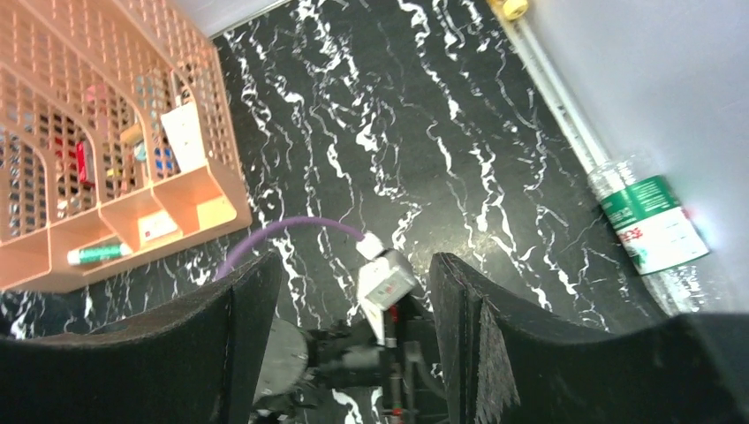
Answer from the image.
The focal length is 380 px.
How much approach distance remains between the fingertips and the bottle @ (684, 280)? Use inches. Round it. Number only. 4
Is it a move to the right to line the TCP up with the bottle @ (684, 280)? Yes
